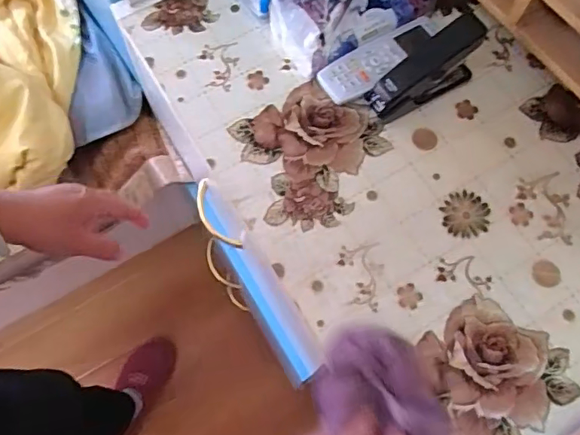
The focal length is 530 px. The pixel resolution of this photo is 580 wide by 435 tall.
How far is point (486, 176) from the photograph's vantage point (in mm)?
562

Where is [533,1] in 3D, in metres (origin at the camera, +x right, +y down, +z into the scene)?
(0.243, -0.216, 0.529)

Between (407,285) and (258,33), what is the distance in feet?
1.085

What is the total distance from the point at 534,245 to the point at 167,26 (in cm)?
46.8

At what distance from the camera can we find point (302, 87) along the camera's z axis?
591mm

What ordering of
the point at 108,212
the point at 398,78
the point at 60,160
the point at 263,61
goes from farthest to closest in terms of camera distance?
the point at 60,160
the point at 263,61
the point at 398,78
the point at 108,212

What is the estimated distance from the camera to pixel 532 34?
0.550 m

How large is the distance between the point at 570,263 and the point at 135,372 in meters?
0.933

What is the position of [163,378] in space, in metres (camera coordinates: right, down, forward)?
(-0.281, 0.357, 1.172)

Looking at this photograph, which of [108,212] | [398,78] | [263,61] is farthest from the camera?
[263,61]

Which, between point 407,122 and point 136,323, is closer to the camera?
point 407,122

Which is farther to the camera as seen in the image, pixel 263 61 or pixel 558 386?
pixel 263 61

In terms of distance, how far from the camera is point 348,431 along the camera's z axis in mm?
433

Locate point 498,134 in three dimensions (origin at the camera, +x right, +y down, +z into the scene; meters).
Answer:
(0.226, -0.091, 0.579)

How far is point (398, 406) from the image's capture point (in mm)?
452

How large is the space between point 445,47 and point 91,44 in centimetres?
53.4

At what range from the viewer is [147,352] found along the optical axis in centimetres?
118.7

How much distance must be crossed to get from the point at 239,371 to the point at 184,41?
776mm

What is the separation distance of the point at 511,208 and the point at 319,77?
242 millimetres

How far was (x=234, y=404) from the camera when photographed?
44.89 inches

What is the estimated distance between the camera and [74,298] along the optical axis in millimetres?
1215

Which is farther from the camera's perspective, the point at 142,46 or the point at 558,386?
the point at 142,46

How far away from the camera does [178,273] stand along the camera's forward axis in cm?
120.3
